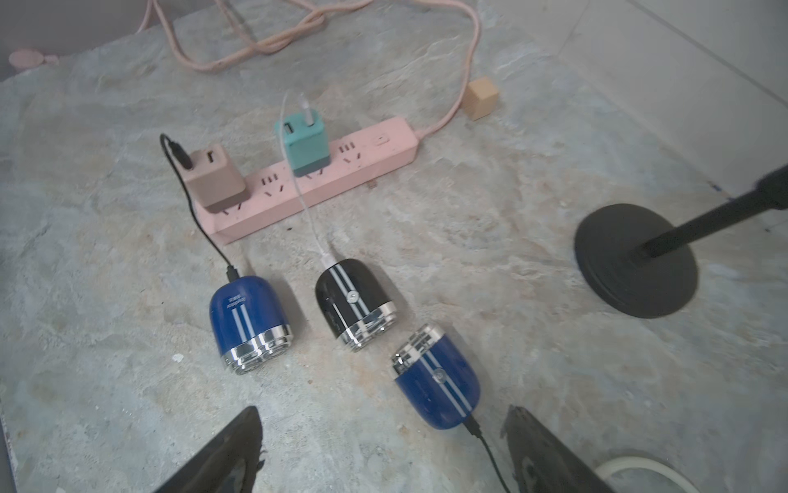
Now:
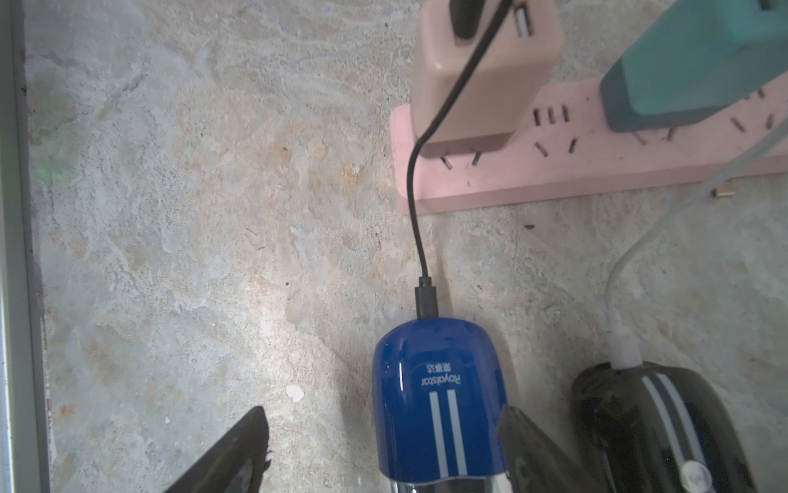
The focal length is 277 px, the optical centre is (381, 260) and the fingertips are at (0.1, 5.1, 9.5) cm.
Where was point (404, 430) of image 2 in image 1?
[222, 330]
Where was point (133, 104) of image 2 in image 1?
[44, 242]
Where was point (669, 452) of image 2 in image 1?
[340, 292]
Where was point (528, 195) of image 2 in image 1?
[278, 215]
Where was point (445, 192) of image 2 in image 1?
[227, 225]
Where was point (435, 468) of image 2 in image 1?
[239, 339]
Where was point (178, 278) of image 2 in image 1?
[91, 325]
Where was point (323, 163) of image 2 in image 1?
[172, 235]
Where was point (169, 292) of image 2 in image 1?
[87, 335]
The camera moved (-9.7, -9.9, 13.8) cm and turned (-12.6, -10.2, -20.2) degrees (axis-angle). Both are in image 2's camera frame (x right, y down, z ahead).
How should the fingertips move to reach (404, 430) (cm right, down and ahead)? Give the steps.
In image 1: (222, 330)
Lens distortion: small
Without the rotation = (222, 330) rotated by (12.6, 10.2, 20.2) degrees = (280, 220)
Parallax in y = 220 − 430 = -210 px
Pixels from centre = 220 − 260 = -40 px
Depth = (focal length × move down − pixels from centre × move ahead) ÷ parallax = (277 × (-9.9) − (-40) × 13.8) ÷ (-210) = (-2742.3 − (-552)) ÷ (-210) = -2190.3 ÷ (-210) = 10.4 cm
Right of the camera ≈ 0.9 cm
Down from the camera ≈ 5.9 cm
From the fingertips = (right, down, depth) − fingertips = (0.9, 5.9, 10.4) − (0.1, 5.1, 9.5) = (0.8, 0.8, 0.9) cm
Between the fingers? maybe
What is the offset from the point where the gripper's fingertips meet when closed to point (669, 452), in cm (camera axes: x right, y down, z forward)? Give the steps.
In image 1: (340, 292)
Lens distortion: small
Without the rotation = (340, 292) rotated by (12.6, 10.2, 20.2) degrees = (391, 225)
Parallax in x = 391 − 669 = -278 px
Pixels from centre = 391 − 381 = 10 px
Depth = (focal length × move right − pixels from centre × move ahead) ÷ parallax = (277 × (-9.7) − 10 × 13.8) ÷ (-278) = (-2686.9 − 138) ÷ (-278) = -2824.9 ÷ (-278) = 10.2 cm
Right of the camera ≈ 10.7 cm
Down from the camera ≈ 6.6 cm
From the fingertips = (right, down, depth) − fingertips = (10.7, 6.6, 10.2) − (0.1, 5.1, 9.5) = (10.6, 1.5, 0.7) cm
Between the fingers? no
